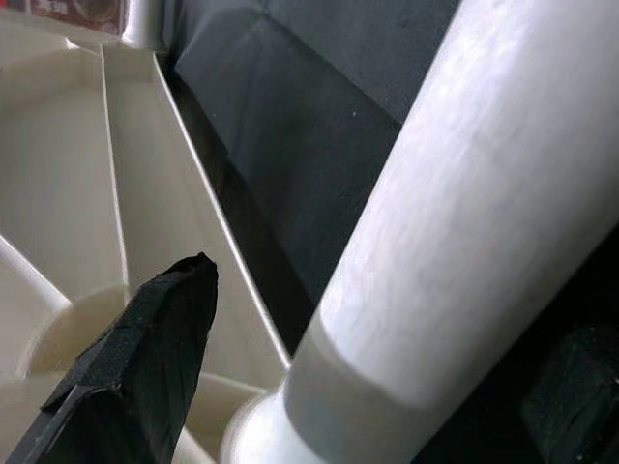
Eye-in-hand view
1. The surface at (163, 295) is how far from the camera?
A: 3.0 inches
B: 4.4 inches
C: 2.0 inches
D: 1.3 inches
A
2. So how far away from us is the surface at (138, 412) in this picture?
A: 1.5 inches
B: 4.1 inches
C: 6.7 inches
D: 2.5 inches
D
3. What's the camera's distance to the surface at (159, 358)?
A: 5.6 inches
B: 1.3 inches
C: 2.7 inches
C
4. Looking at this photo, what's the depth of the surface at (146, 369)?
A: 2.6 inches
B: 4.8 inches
A
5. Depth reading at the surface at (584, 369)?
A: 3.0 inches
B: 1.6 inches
A
